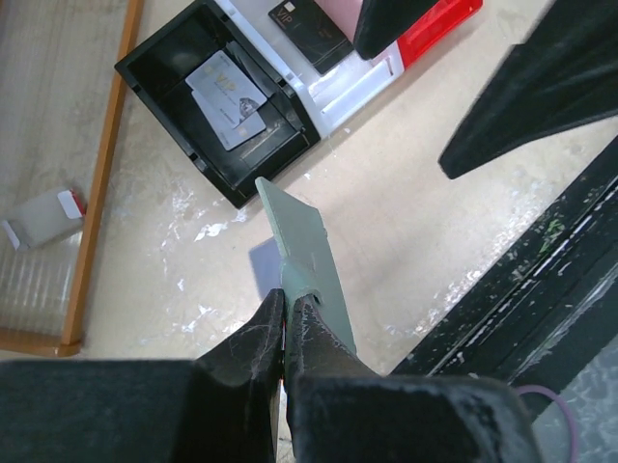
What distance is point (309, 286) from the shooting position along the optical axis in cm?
14.2

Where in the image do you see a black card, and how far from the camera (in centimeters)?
(309, 33), 44.3 centimeters

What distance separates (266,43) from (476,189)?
0.28m

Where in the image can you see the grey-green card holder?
[307, 257]

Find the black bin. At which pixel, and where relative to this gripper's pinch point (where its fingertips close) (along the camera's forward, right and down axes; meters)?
(154,63), offset (0.241, -0.158, -0.204)

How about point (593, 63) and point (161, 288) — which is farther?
point (161, 288)

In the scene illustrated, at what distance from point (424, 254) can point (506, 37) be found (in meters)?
0.28

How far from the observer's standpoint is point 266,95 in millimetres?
433

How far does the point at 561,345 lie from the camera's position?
0.42 meters

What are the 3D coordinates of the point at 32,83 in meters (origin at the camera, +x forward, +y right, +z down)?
(0.447, -0.339, -0.182)

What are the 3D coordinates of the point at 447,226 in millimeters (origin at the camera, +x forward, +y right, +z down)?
(434, 155, -10)

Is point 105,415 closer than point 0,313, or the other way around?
point 105,415

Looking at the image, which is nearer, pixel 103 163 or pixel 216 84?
pixel 103 163

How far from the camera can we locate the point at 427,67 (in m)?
0.45

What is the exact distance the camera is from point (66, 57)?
44.9 cm

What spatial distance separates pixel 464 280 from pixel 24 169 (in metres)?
0.53

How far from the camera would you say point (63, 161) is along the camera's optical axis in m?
0.44

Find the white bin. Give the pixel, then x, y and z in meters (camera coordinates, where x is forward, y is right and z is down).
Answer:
(352, 82), at (0.443, 0.046, -0.180)

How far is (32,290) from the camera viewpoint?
0.43 meters

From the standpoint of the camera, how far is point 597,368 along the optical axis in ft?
1.37

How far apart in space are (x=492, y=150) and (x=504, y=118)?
1.5 cm
